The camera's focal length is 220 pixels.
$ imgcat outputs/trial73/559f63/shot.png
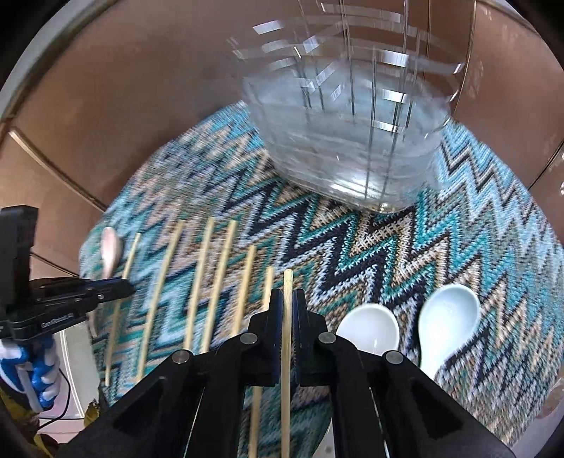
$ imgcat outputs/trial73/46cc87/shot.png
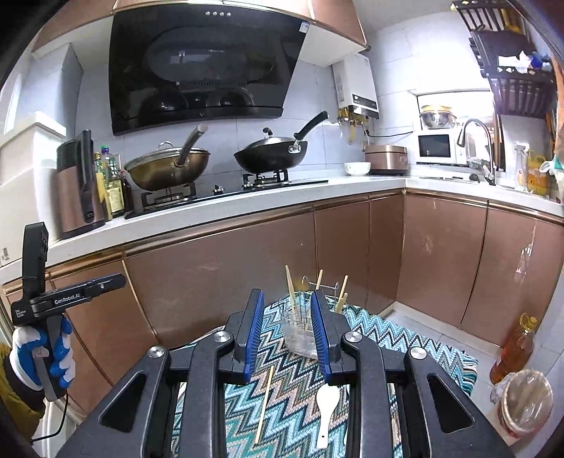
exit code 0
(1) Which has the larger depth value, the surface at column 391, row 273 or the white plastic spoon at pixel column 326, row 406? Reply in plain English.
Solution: Out of the surface at column 391, row 273 and the white plastic spoon at pixel column 326, row 406, the one further from the camera is the surface at column 391, row 273.
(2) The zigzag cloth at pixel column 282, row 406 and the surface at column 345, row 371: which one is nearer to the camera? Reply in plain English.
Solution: The nearer to the camera, of the zigzag cloth at pixel column 282, row 406 and the surface at column 345, row 371, is the surface at column 345, row 371.
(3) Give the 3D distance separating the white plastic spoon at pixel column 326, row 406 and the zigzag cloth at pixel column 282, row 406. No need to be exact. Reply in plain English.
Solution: The Euclidean distance from the white plastic spoon at pixel column 326, row 406 to the zigzag cloth at pixel column 282, row 406 measures 8 centimetres.
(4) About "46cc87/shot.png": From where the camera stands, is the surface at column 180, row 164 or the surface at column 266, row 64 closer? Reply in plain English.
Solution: Between the surface at column 266, row 64 and the surface at column 180, row 164, the nearer to the camera turns out to be the surface at column 180, row 164.
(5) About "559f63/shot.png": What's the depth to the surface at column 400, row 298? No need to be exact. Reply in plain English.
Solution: Looking through the camera, the surface at column 400, row 298 is about 14 centimetres away.
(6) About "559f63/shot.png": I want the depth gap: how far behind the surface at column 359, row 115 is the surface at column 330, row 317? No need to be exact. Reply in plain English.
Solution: The additional distance from the camera to the surface at column 330, row 317, beyond the surface at column 359, row 115, is 5 centimetres.
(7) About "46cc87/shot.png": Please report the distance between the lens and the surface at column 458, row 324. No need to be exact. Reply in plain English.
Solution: The surface at column 458, row 324 sits 80 centimetres from the camera.
